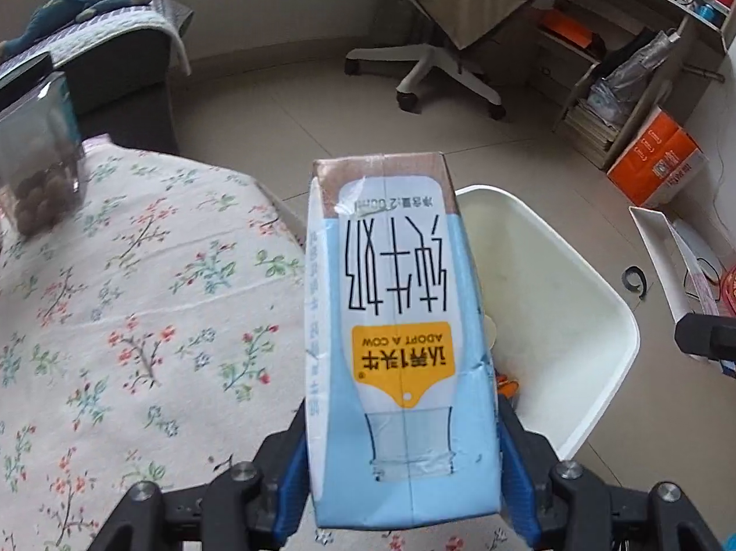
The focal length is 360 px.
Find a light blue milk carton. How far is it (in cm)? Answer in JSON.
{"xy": [402, 402], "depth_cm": 8.6}
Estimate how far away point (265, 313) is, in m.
0.218
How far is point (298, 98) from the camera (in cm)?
88.1
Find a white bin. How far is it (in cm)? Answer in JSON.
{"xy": [566, 331], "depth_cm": 36.2}
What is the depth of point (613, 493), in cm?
7.1
